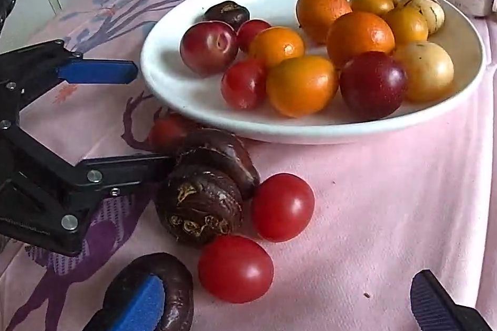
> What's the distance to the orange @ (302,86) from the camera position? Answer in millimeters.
170
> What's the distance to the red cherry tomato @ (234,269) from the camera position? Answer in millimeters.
125
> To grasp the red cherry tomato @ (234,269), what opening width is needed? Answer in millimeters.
31
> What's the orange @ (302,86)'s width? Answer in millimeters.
40
